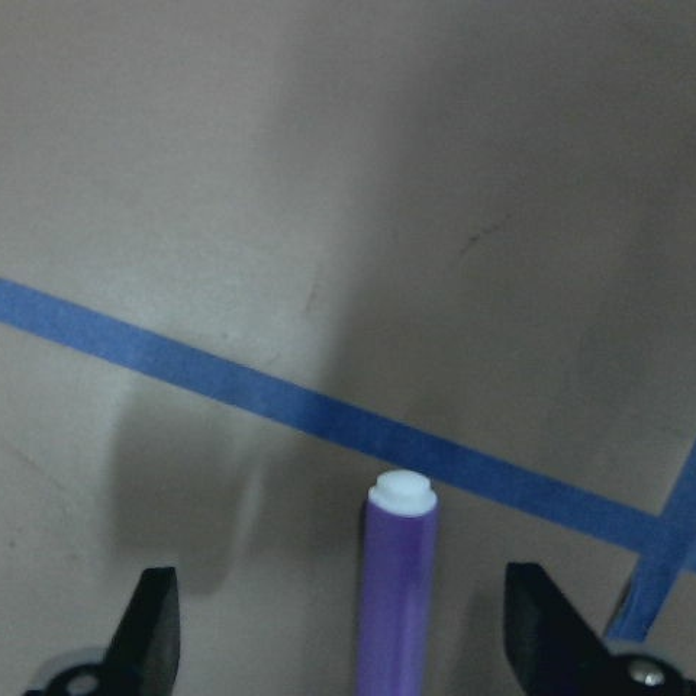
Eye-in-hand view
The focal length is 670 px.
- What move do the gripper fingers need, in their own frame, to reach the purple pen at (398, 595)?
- Right by 14 mm, down by 0 mm and back by 1 mm.
